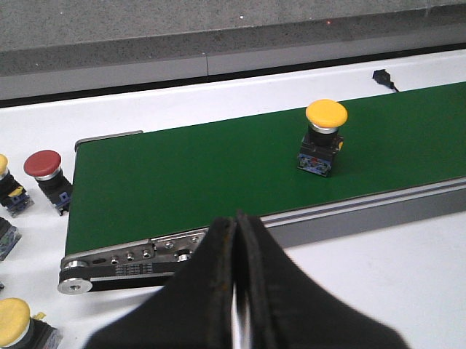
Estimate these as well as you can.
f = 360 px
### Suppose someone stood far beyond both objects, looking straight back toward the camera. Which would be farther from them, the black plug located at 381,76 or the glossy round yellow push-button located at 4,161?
the glossy round yellow push-button

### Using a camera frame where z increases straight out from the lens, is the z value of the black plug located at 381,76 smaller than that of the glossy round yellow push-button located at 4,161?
no

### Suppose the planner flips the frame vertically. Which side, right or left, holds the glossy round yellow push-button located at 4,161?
left

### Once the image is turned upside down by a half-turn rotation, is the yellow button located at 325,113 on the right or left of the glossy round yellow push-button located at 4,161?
left

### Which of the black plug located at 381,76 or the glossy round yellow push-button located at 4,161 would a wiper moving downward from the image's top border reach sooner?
the black plug

